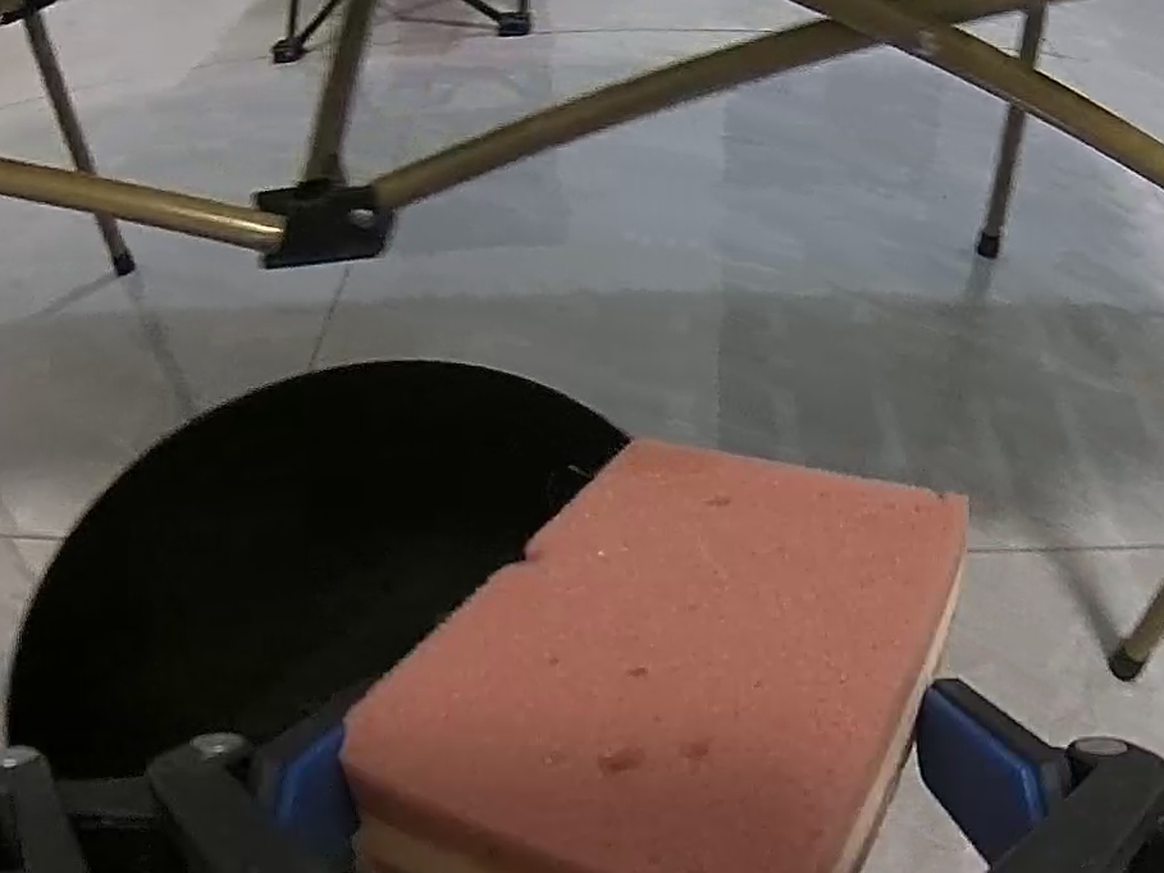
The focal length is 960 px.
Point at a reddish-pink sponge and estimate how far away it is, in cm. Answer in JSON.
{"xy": [648, 745], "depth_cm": 11.1}
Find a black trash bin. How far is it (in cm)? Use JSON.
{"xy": [286, 543], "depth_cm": 35.2}
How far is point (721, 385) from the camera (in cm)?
70.4
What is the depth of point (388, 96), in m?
1.025
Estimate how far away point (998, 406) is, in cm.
69.3
